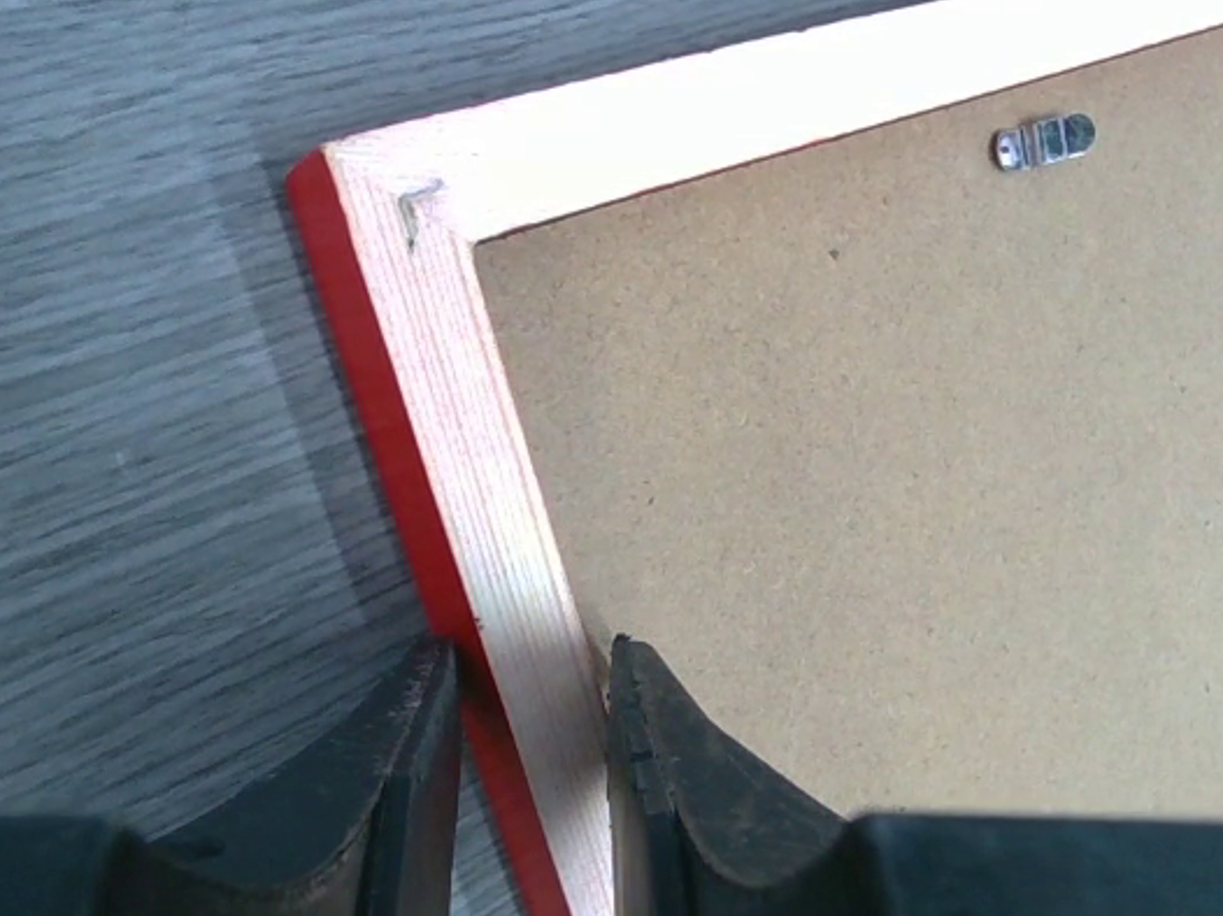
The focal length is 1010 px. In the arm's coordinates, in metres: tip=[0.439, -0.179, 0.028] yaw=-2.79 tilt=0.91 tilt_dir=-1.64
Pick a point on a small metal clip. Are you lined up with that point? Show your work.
Small metal clip: pixel (1033, 145)
Where the gripper would land if it went straight down: (527, 661)
Gap right in the picture ≈ 0.101 m
Gap up in the picture ≈ 0.089 m
Picture right, in the arm's axes = (cos(yaw), sin(yaw)) = (cos(-2.79), sin(-2.79)) = (-0.939, -0.344)
Picture up, in the arm's axes = (-sin(yaw), cos(yaw)) = (0.344, -0.939)
Move = gap right × picture right + gap up × picture up = 0.101 × (-0.939, -0.344) + 0.089 × (0.344, -0.939) = (-0.064, -0.118) m
New position = tip + move = (0.439, -0.179) + (-0.064, -0.118) = (0.375, -0.297) m
Length of the move = √((-0.064)² + (-0.118)²) = 0.134 m
Lined up (within 0.02 m)? 0.134 ≥ 0.02, so no
